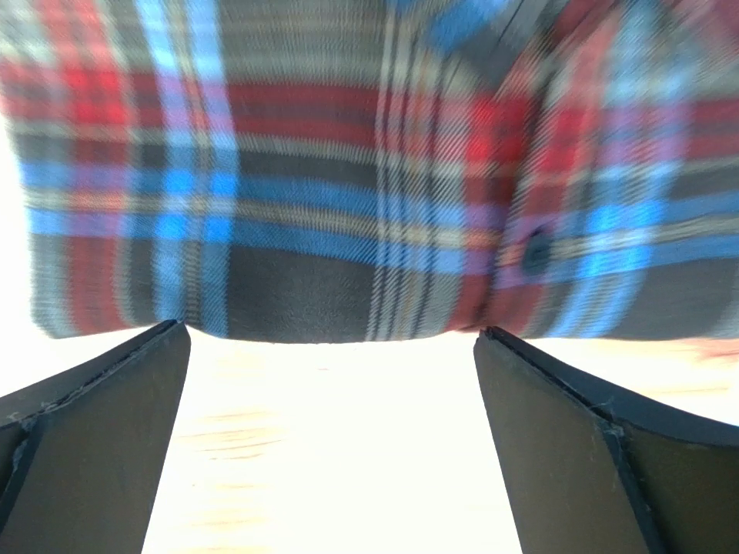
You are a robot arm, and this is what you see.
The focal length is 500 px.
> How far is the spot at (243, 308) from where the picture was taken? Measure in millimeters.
167
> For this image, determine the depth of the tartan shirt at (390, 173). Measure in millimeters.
159
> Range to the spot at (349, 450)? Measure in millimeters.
224
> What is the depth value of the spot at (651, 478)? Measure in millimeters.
69
